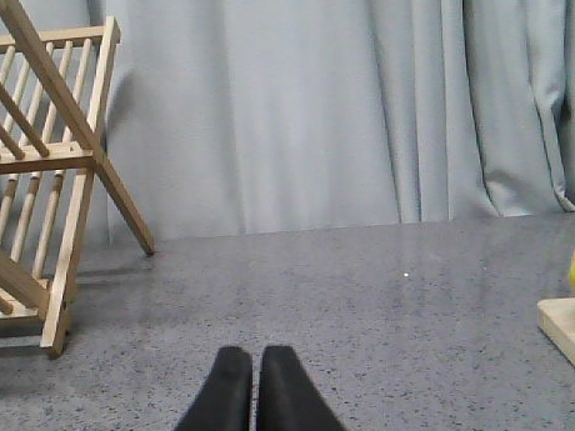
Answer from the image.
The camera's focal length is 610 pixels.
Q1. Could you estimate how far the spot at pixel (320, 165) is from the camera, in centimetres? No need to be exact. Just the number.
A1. 76

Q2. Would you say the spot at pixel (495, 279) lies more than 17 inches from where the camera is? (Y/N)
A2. Y

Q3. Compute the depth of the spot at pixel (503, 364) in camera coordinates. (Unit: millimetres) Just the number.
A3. 395

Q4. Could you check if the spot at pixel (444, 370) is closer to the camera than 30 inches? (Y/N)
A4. Y

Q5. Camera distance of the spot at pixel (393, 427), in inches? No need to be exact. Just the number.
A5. 13

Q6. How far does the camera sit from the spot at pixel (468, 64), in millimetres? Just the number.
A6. 734

